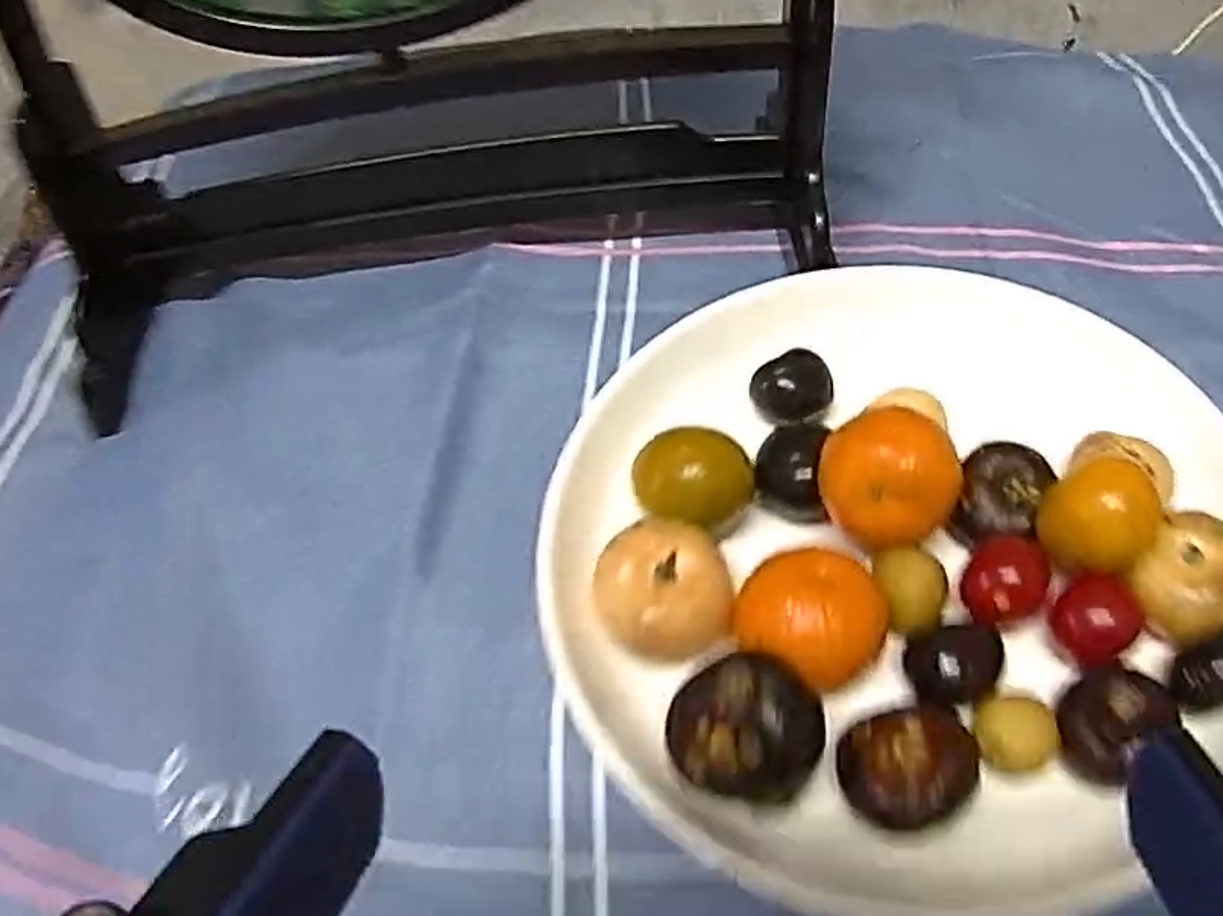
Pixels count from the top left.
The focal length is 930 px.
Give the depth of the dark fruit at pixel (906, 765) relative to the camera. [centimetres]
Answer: 25.1 centimetres
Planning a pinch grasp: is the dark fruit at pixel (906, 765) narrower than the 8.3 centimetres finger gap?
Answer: yes
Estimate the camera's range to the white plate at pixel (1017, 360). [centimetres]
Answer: 36.0 centimetres
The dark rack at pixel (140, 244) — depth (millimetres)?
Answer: 379 millimetres
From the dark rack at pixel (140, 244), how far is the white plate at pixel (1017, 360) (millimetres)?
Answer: 413 millimetres
